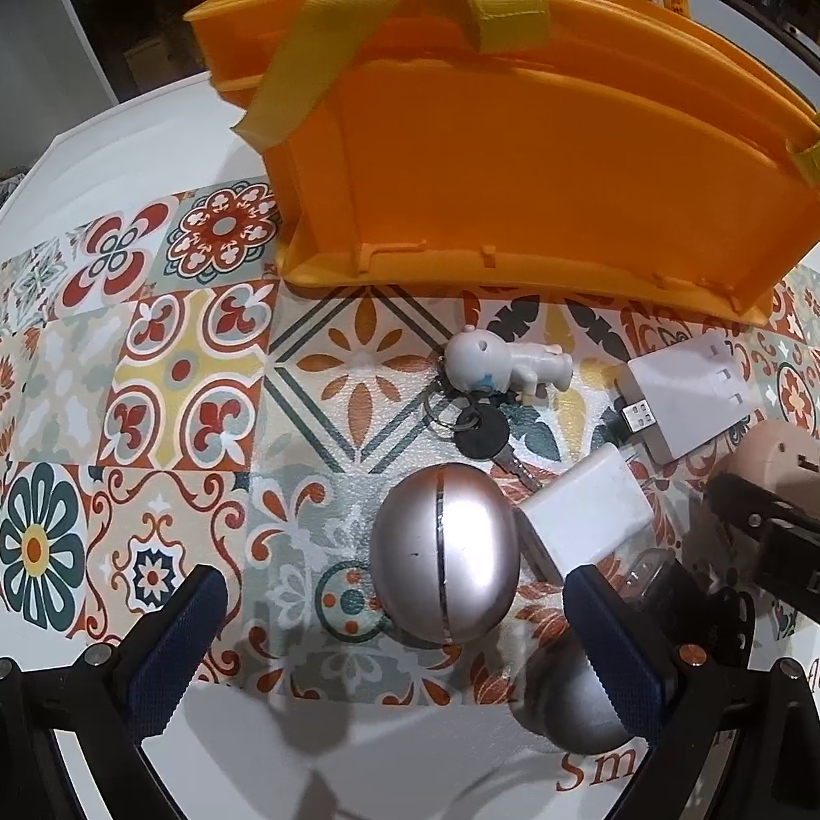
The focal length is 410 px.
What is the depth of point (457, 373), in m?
0.15
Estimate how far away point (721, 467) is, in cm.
14.3
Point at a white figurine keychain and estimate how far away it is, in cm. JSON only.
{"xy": [507, 367], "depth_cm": 15.0}
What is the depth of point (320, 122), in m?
0.09
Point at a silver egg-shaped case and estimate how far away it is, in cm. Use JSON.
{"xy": [443, 553], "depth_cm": 12.8}
